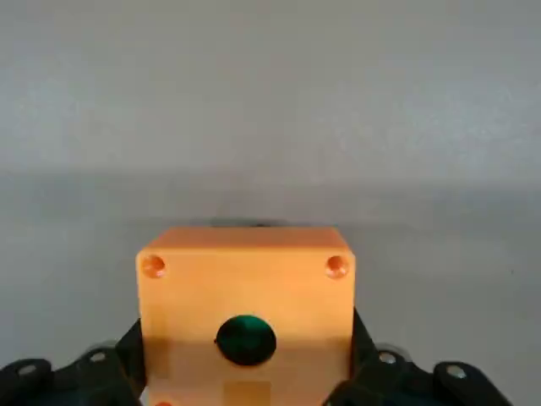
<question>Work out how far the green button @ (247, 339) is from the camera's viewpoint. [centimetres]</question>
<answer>Estimated at 12.2 centimetres.</answer>
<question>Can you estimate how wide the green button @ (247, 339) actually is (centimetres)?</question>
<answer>My estimate is 2.3 centimetres.</answer>
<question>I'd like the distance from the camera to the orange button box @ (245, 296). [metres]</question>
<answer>It's roughly 0.119 metres from the lens.</answer>
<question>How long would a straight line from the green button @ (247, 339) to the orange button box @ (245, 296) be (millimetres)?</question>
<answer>18 millimetres or so.</answer>
